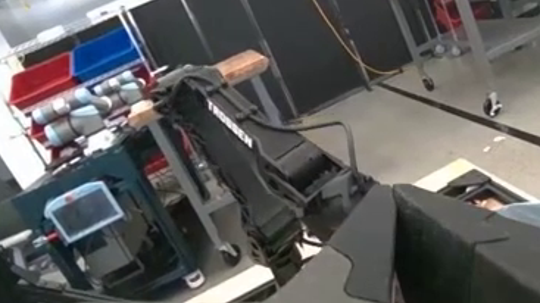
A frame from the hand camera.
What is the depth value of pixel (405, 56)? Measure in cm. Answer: about 484.6 cm
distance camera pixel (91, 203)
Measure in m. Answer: about 2.545 m
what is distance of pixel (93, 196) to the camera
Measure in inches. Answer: about 99.8 in
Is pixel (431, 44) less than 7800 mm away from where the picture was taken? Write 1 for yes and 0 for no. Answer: 1
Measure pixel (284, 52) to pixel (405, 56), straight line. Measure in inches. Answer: about 50.4 in
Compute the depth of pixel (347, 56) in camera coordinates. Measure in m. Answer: about 4.803 m
